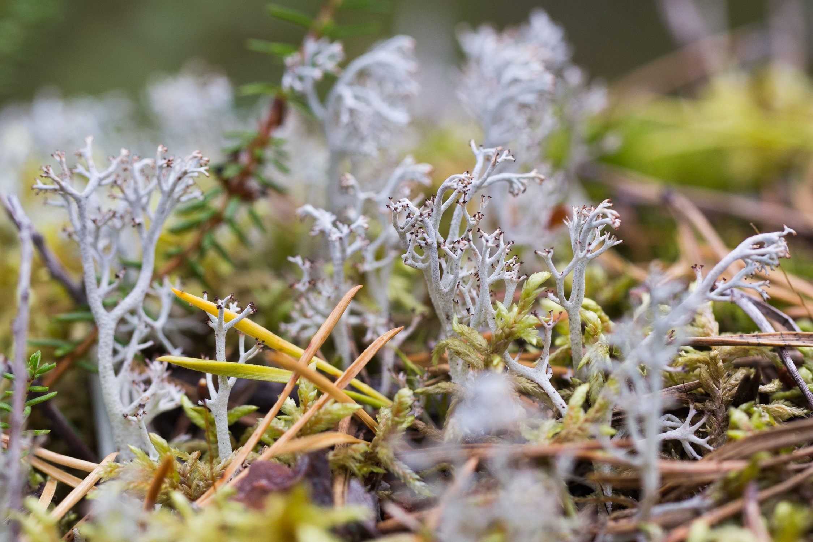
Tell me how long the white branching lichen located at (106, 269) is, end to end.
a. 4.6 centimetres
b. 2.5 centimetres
a
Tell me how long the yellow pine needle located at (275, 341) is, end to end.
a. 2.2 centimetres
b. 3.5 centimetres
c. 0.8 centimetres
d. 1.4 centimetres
b
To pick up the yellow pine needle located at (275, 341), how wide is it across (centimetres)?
0.2 centimetres
